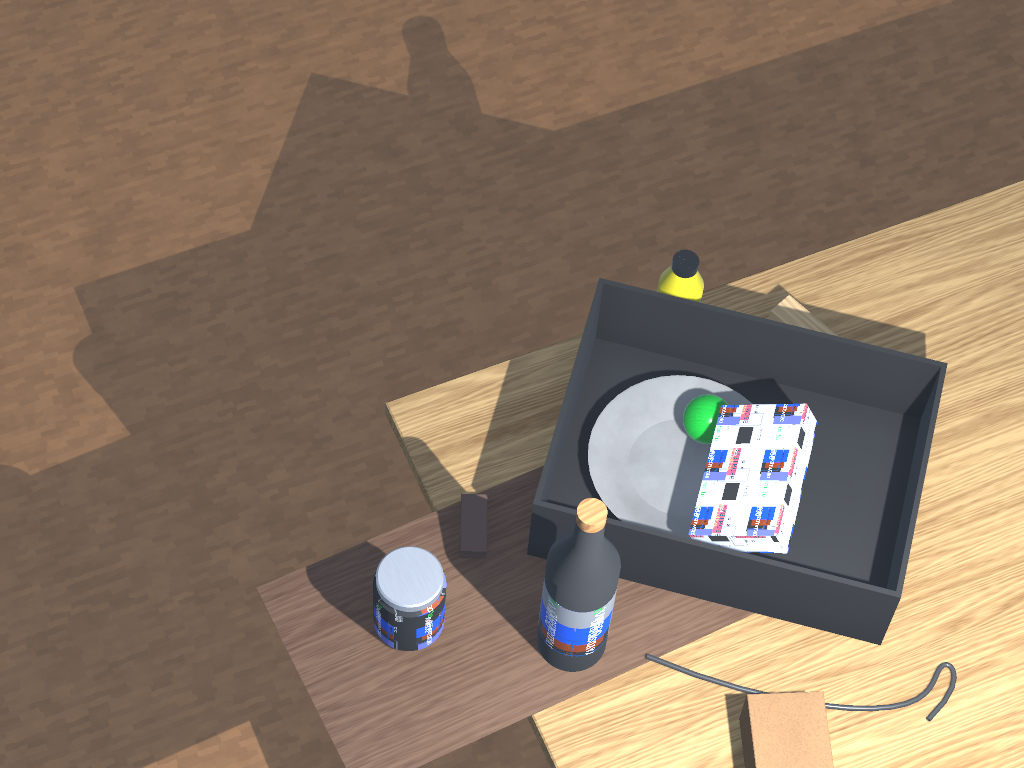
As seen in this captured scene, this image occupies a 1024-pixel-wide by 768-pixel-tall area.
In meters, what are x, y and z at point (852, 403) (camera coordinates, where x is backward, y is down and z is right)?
(-2.773, 0.023, 0.394)

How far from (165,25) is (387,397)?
81.5 cm

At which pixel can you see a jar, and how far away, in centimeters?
(409, 598), 250.0 centimeters

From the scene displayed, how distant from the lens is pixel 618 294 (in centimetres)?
271.2

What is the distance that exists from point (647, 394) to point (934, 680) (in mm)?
457

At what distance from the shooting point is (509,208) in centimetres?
387.2

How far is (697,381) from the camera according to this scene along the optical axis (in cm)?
275.1

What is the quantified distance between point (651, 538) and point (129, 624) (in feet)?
3.841

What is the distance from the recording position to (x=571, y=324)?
148.23 inches

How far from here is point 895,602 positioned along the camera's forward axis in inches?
99.57

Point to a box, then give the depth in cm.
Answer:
(754,477), 260.3 cm

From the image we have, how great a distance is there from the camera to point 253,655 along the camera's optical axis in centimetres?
345.3

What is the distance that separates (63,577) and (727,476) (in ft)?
4.158

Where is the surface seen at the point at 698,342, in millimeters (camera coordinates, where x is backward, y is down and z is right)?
(-2753, -48, 214)

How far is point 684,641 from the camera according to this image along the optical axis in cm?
261.2

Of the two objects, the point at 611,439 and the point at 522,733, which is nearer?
the point at 611,439

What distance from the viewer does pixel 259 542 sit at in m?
3.546

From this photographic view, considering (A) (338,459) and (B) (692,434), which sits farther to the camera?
(A) (338,459)

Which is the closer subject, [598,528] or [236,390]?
[598,528]
